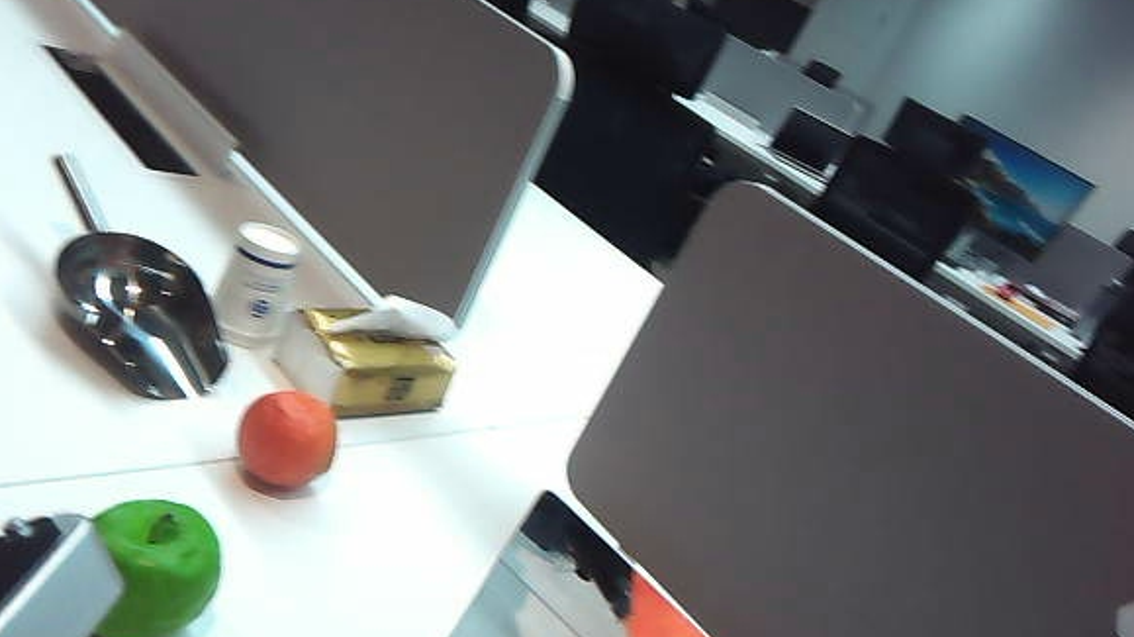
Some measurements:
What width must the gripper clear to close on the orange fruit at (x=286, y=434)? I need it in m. Approximately 0.070 m
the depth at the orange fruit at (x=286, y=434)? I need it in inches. Approximately 25.5 in
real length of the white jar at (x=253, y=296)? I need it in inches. Approximately 4.4 in
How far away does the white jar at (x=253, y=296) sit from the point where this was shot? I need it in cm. Approximately 81.2 cm
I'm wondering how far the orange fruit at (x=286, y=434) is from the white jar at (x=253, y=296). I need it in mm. Approximately 218 mm
